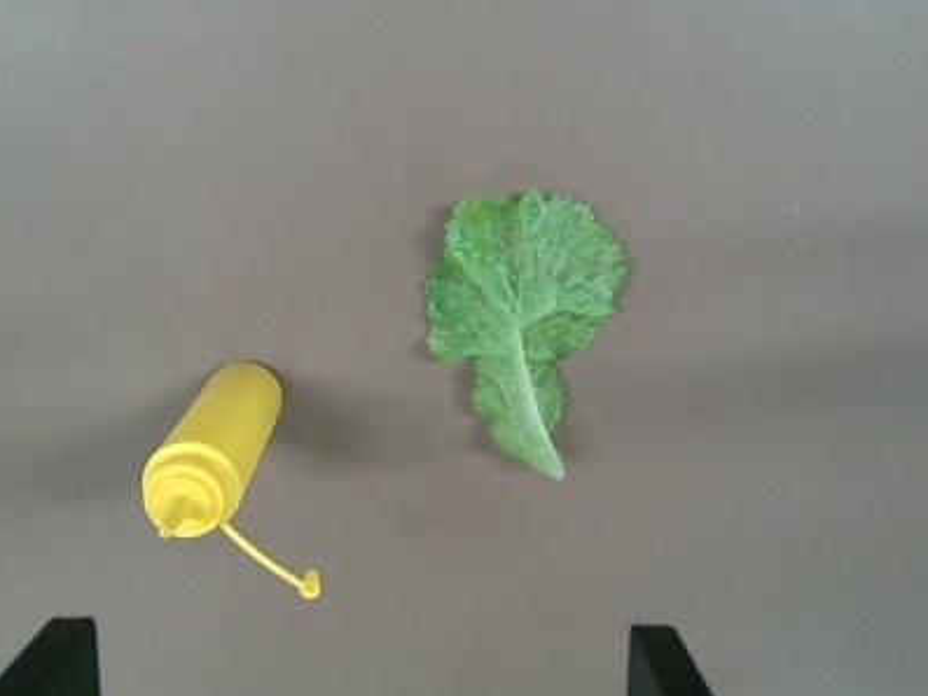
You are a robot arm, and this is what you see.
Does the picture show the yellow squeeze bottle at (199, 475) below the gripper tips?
No.
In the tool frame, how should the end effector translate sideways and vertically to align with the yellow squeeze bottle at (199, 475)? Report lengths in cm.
9.4 centimeters to the left / 4.4 centimeters down.
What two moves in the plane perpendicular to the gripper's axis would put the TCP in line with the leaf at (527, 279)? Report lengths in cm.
7.0 centimeters to the right / 3.9 centimeters up.
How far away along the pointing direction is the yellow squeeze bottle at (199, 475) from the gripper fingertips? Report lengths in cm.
25.4 centimeters.
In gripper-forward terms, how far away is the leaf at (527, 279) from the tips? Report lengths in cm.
37.0 centimeters.
